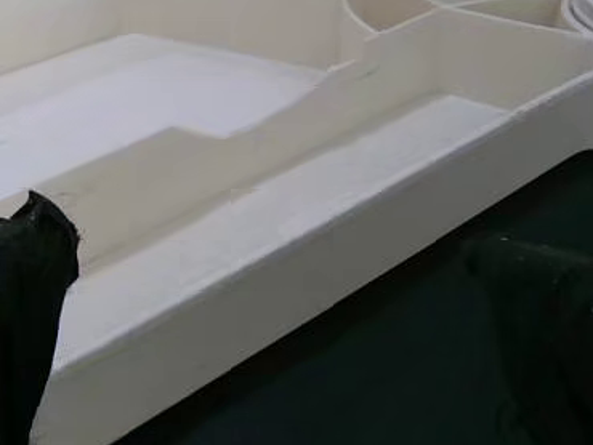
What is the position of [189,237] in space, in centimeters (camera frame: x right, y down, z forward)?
(-2.9, 0.4, 17.1)

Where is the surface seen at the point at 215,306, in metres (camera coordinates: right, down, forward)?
(-0.017, 0.017, 0.132)

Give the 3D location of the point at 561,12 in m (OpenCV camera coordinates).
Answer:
(0.083, -0.066, 0.207)

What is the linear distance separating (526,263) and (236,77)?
15.5 centimetres

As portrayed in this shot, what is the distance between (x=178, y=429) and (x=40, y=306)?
6.7cm

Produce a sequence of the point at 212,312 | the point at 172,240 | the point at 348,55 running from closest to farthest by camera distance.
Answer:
the point at 212,312 → the point at 172,240 → the point at 348,55

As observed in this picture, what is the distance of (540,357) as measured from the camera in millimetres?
88

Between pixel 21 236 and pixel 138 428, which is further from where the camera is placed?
pixel 138 428

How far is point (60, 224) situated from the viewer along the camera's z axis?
0.095 metres

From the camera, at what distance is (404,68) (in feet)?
0.661

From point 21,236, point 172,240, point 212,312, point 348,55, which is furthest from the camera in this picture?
point 348,55

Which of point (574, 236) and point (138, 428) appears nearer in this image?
point (138, 428)

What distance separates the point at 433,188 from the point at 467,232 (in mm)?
28

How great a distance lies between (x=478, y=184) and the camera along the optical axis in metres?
0.171

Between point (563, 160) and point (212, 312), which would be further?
point (563, 160)

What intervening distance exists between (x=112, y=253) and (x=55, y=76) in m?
0.095

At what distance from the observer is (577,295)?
81 mm

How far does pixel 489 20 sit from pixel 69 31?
14.7 centimetres

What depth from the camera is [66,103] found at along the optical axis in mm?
217

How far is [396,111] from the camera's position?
204 millimetres

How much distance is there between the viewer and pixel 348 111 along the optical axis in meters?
0.195

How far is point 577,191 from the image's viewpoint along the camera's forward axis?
7.53 inches

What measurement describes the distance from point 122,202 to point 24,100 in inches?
3.35
